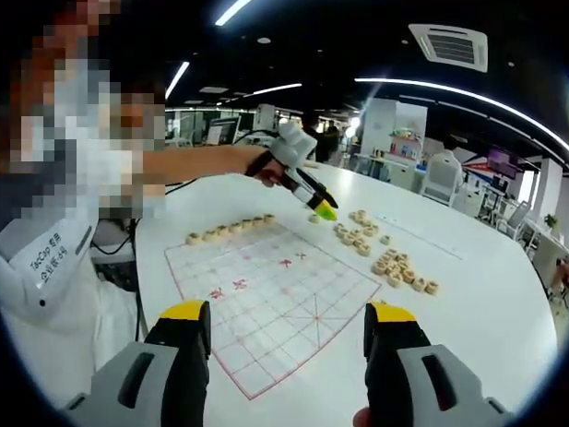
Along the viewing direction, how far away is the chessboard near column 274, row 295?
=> 244 mm
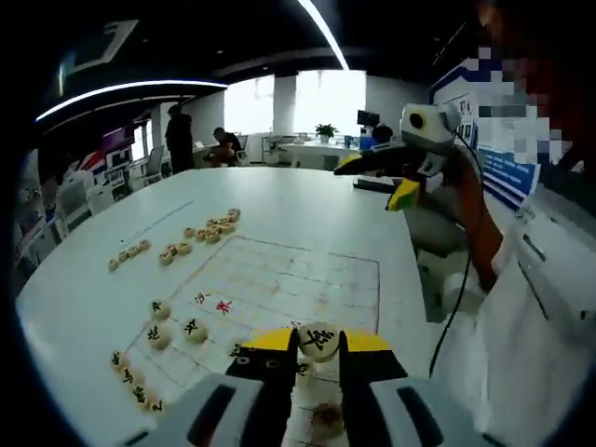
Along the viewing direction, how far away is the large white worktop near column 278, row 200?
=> 487 mm
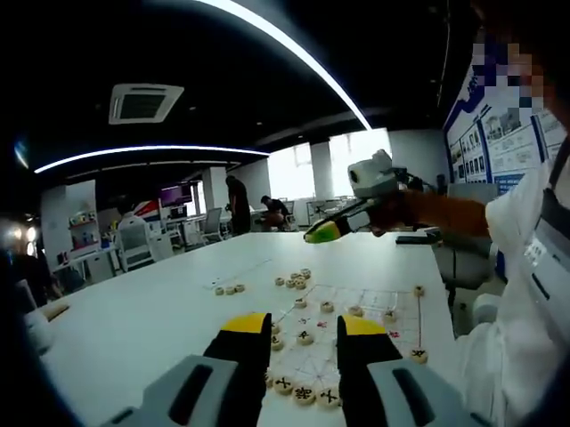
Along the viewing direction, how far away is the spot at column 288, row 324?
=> 309 mm
